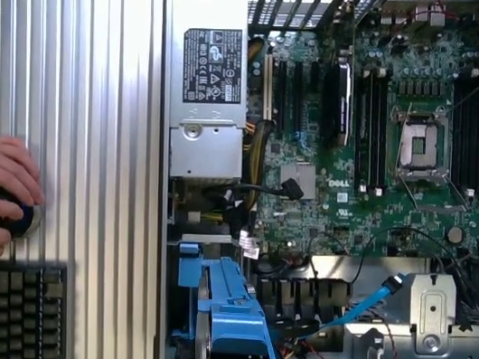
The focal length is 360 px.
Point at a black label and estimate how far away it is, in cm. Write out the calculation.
Location: (212, 51)
Edge pixels: (212, 102), (213, 30)
Span in the image = sqrt((213 - 212)**2 + (102 - 30)**2) = 72 px
True span ~ 6.3 cm
Distance from the camera = focal length * true span / span in the image = 360 * 6.3 / 72 = 31.5 cm
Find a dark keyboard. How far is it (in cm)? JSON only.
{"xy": [15, 303], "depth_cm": 44.8}
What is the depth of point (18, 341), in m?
0.45
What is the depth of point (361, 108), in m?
0.44
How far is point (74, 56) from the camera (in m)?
0.48
